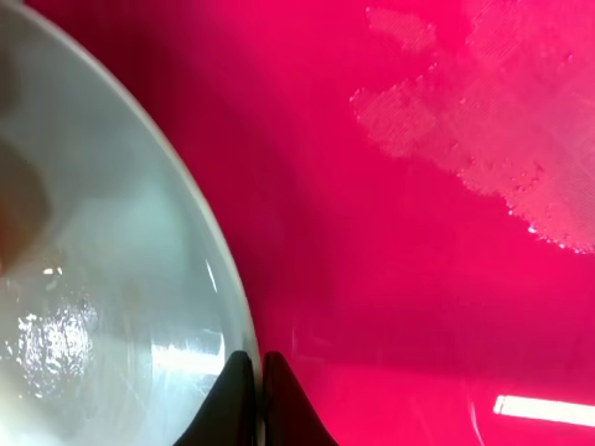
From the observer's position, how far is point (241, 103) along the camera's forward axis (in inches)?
3.54

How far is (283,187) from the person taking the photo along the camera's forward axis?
94mm

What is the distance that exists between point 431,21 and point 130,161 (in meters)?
0.072

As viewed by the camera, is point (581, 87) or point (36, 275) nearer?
point (581, 87)

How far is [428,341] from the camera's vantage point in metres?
0.099

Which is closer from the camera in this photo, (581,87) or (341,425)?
(581,87)

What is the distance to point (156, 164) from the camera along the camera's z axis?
9.1 centimetres

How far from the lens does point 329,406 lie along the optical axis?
0.348 ft

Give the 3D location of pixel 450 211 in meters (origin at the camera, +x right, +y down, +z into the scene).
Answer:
(0.033, -0.003, 0.091)

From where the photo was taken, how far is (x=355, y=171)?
9.1 cm

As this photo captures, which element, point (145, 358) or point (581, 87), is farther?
point (145, 358)

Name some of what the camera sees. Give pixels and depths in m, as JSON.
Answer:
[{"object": "plate", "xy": [76, 273], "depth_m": 0.101}, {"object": "tray floor", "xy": [459, 248], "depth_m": 0.093}]

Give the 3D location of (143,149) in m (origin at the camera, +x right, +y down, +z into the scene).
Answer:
(-0.036, -0.017, 0.091)

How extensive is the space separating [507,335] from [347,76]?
6.9 centimetres

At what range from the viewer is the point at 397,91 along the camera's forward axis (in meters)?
0.087

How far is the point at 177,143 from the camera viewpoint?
0.093m

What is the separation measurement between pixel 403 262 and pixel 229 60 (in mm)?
60

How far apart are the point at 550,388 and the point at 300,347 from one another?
5.8 centimetres
